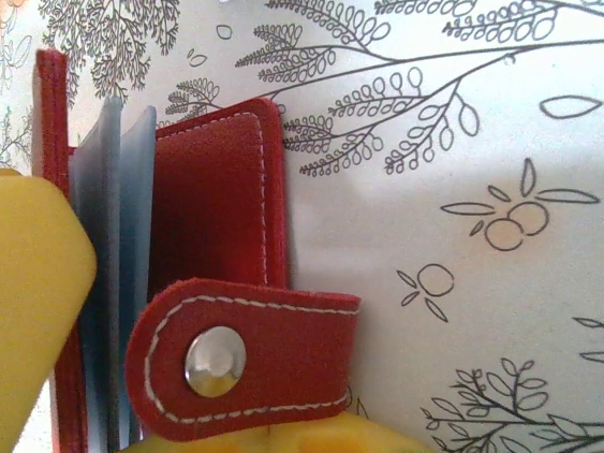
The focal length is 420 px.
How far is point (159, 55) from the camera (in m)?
0.111
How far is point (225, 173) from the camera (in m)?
0.091
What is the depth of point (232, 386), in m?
0.058
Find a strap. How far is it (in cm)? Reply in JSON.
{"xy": [240, 359], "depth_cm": 5.8}
